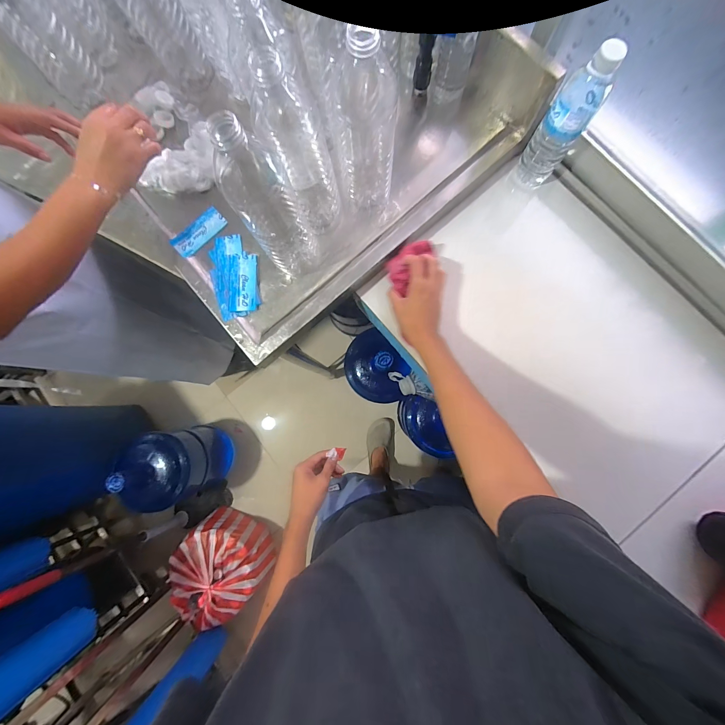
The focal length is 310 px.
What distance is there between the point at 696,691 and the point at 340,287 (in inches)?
20.12

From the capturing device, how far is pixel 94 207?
17.34 inches

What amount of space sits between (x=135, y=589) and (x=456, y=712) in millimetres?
1537

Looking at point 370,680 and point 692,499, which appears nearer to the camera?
point 370,680

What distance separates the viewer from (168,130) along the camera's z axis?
0.582 meters

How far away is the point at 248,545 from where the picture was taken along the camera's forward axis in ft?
3.784

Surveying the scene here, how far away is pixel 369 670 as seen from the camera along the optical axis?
227mm

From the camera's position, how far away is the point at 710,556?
0.465m

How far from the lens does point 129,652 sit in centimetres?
132.3

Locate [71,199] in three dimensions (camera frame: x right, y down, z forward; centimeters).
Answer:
(-39.2, -21.9, 41.8)

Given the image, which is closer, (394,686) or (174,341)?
(394,686)

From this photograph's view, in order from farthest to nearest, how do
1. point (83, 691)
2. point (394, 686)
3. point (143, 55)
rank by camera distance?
1. point (83, 691)
2. point (143, 55)
3. point (394, 686)

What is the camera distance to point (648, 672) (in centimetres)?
16.2

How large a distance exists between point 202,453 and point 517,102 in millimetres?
1286

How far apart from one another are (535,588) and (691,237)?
23.99 inches

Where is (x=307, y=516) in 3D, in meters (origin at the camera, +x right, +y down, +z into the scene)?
(-0.091, 0.253, 0.509)

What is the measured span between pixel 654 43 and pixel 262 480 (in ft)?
5.192

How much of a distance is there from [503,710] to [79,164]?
0.704 m

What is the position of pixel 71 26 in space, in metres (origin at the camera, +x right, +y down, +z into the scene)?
(-0.521, -0.603, 0.556)

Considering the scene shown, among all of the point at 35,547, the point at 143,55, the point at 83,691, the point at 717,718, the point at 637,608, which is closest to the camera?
the point at 717,718

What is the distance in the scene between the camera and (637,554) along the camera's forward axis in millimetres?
499

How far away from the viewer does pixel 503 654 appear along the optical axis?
0.212m

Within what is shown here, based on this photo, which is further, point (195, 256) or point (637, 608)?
point (195, 256)
